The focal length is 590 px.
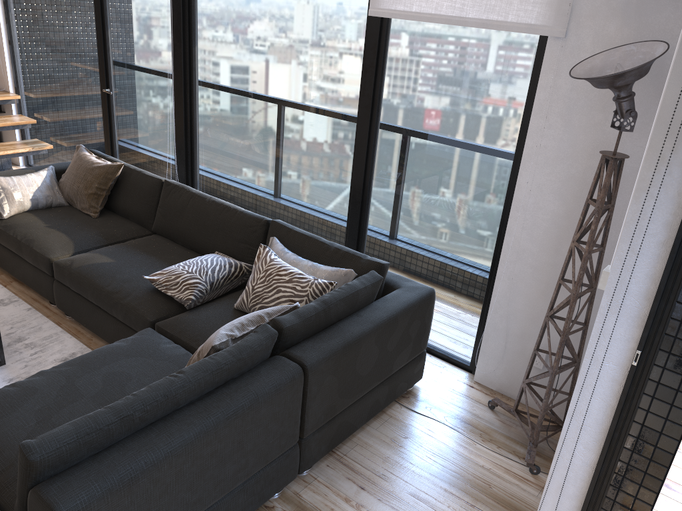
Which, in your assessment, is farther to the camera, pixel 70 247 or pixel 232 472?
pixel 70 247

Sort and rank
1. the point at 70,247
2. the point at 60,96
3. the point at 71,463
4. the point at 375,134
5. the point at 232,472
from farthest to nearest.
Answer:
the point at 60,96, the point at 70,247, the point at 375,134, the point at 232,472, the point at 71,463

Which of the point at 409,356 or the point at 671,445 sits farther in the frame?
the point at 409,356

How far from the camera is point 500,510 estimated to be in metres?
2.44

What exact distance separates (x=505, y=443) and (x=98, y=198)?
2.99 m

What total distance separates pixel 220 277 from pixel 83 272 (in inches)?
31.8

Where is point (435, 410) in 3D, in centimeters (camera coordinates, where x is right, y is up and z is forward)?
(48, -74, 300)

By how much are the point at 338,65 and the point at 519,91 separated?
109 cm

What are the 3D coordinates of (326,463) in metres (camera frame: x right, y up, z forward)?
(-0.06, -0.87, 2.59)

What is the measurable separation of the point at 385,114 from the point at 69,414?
7.07 feet

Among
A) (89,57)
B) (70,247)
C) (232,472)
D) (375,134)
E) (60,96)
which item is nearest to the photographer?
(232,472)

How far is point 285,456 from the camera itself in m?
2.32

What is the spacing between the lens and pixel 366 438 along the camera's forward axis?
2763 millimetres

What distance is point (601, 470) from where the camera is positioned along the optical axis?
1.85m

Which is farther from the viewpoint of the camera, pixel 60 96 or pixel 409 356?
pixel 60 96

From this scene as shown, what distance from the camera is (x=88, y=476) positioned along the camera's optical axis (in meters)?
1.65

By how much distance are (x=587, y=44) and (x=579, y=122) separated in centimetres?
31

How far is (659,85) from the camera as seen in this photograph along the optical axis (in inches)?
91.8

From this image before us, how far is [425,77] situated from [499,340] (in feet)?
4.67

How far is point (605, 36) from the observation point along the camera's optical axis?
2.40m

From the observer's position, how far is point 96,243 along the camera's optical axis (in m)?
3.66

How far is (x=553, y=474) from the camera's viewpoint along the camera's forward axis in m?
1.97

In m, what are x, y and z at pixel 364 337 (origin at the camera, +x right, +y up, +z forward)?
(0.10, -0.31, 2.52)
